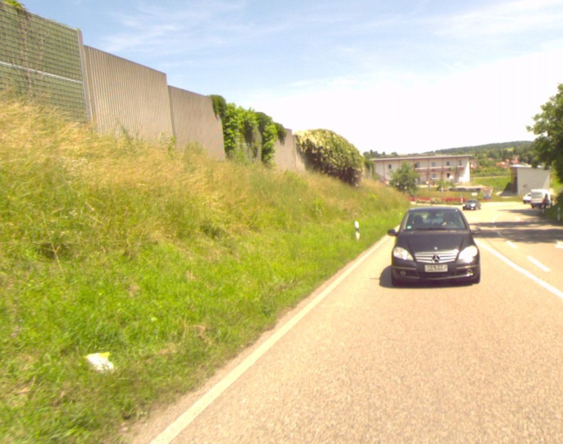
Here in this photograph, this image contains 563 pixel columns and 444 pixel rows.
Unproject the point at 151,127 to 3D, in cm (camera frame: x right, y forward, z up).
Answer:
(-470, 2160, 376)

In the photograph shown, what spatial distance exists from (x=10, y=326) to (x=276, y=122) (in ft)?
92.8

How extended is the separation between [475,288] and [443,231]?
1795 millimetres

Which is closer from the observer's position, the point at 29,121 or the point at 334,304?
the point at 334,304

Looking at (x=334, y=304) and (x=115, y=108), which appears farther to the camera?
(x=115, y=108)

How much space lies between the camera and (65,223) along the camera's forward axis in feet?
26.2

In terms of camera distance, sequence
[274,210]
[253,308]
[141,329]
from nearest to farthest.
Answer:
1. [141,329]
2. [253,308]
3. [274,210]

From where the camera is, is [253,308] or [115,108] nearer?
[253,308]

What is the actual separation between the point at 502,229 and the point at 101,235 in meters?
22.5

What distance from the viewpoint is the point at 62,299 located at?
21.3ft

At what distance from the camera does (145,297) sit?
7228 millimetres

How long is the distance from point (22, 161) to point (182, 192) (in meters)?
3.88

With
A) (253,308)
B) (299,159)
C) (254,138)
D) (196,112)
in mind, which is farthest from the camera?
(299,159)

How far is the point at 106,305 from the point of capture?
673cm

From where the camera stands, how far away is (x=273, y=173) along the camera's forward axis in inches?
1067

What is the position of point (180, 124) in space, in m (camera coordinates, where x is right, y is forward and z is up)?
(-4.02, 23.70, 4.35)

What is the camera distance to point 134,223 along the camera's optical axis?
29.2ft

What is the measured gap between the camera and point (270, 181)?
25125 millimetres

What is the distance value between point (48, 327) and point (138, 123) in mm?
16253

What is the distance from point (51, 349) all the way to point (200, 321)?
6.29 ft

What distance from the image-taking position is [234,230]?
13.4 m

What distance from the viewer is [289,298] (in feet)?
29.4

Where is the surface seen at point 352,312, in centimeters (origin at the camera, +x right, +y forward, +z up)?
(121, 793, -148)
